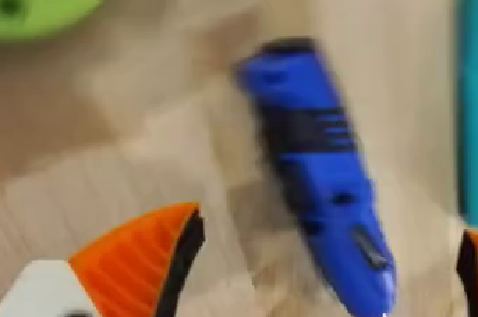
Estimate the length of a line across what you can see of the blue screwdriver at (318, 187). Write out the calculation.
Physical span ≈ 4.8 cm
Edges: (285, 200), (365, 170)
Span in the image = √((365 − 285)² + (200 − 170)²) = 85 px
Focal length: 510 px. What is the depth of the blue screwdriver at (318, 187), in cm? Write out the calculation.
Depth = focal length × physical span ÷ span in the image = 510 × 4.8 ÷ 85 = 28.8 cm
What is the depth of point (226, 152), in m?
0.274
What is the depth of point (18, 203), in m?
0.219
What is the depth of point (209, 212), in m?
0.280
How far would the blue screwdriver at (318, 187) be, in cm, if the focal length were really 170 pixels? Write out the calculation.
Depth = focal length × physical span ÷ span in the image = 170 × 4.8 ÷ 85 = 9.6 cm
